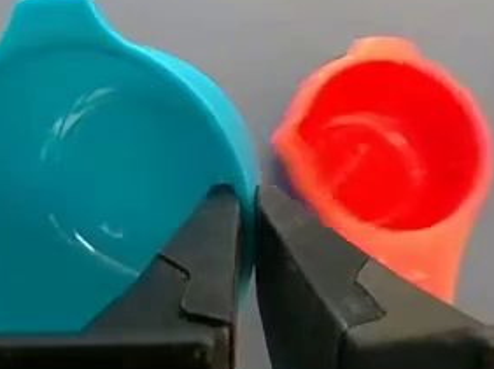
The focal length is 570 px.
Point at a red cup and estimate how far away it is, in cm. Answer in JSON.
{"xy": [384, 146], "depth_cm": 23.4}
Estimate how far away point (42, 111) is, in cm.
13.4
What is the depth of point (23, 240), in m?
0.14
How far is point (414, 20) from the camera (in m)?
0.29
